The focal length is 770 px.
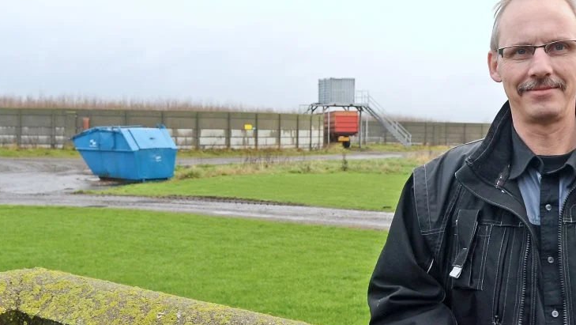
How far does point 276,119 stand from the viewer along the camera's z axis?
45.6 m

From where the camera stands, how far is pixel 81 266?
353 inches

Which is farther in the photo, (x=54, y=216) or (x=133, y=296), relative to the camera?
(x=54, y=216)

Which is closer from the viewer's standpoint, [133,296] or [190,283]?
[133,296]

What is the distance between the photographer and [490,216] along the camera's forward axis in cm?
214

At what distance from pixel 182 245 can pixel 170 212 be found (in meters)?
4.87

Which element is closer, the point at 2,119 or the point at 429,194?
the point at 429,194

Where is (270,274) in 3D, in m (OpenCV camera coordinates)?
(-0.20, 1.28, 8.74)

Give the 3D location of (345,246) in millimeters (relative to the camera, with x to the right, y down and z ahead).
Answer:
(864, 1254, 11393)

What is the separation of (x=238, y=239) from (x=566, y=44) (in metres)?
9.89

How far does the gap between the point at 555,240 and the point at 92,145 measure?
25123mm

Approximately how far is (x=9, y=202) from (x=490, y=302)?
17203mm

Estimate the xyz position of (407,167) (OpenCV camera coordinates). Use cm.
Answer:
(507, 20, 3232)

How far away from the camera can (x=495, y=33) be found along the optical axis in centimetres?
232

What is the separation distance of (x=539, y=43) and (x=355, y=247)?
9.25 meters

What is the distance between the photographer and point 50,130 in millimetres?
40708

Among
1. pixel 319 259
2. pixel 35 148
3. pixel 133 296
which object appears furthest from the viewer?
pixel 35 148

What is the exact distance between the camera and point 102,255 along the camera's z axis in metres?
9.88

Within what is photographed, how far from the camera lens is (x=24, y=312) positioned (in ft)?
9.31

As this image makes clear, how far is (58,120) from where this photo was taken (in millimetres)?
40612

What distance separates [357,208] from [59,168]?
16.9 m

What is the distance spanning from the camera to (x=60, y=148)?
134 ft

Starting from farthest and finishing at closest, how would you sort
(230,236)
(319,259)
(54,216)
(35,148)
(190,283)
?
1. (35,148)
2. (54,216)
3. (230,236)
4. (319,259)
5. (190,283)
